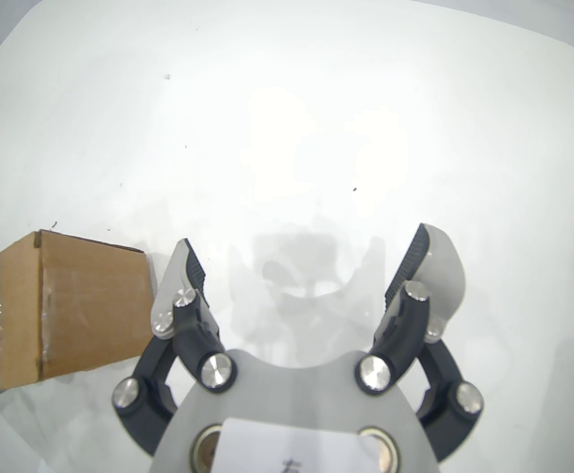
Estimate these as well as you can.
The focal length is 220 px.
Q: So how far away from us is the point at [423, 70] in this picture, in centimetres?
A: 20.5 cm
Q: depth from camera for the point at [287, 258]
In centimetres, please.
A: 17.4 cm
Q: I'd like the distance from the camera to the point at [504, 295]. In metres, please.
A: 0.152 m
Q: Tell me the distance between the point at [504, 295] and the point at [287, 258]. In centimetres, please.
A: 16.3 cm
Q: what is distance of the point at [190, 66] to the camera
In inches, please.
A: 9.4 in
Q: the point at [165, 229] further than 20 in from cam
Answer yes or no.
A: no
